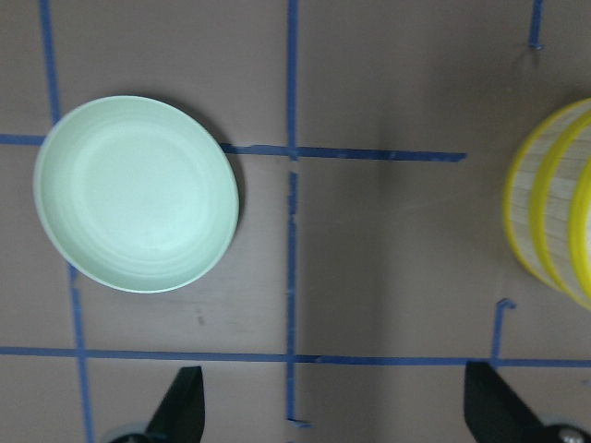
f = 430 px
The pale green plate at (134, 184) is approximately 20.4 centimetres in width.
